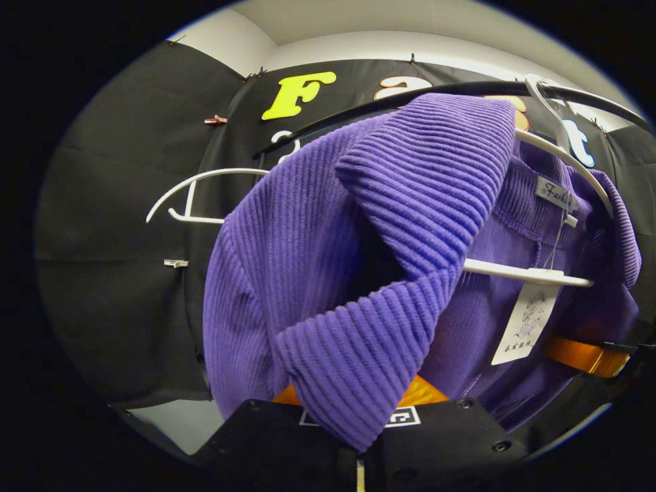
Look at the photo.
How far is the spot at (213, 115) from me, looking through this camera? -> Approximately 76 cm
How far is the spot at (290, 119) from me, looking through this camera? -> Approximately 71 cm
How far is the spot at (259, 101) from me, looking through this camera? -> Approximately 77 cm
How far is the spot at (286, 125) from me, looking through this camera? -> Approximately 71 cm
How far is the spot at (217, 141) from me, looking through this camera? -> Approximately 80 cm
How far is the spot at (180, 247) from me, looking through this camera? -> Approximately 76 cm
